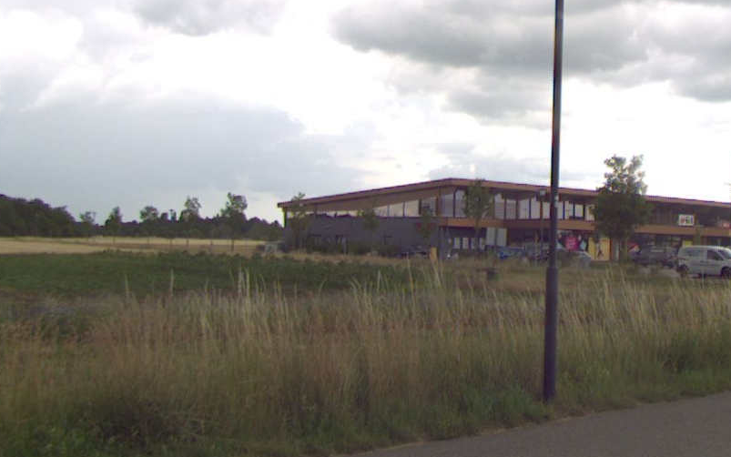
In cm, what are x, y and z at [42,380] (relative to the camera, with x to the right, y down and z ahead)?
(-225, 103, 655)

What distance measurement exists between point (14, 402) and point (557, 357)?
4.55 m

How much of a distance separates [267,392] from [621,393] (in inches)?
140

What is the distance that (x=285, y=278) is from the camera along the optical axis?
131ft

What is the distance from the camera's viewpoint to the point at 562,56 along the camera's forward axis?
26.7 ft

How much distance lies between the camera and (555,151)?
26.6 feet

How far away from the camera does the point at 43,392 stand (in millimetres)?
6497

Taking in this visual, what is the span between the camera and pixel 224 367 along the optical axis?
720 cm

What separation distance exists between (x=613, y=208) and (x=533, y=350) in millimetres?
47287

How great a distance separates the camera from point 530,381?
27.2 ft

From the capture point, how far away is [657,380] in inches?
366

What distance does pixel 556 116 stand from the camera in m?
8.07

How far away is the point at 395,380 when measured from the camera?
7490mm

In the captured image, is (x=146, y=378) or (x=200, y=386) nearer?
(x=146, y=378)

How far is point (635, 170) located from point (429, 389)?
4988 cm

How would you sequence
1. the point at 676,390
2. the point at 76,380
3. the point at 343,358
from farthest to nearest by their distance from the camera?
the point at 676,390 > the point at 343,358 > the point at 76,380

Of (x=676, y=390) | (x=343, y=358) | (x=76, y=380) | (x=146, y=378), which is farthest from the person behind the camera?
(x=676, y=390)

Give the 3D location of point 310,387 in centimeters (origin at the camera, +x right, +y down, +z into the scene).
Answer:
(-43, 125, 742)

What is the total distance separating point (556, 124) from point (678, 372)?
3194 mm

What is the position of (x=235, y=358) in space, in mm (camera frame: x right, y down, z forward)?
(-1013, 993, 7246)

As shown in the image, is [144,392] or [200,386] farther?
[200,386]

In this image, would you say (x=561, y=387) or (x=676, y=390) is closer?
(x=561, y=387)

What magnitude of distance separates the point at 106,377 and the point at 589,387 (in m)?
4.49
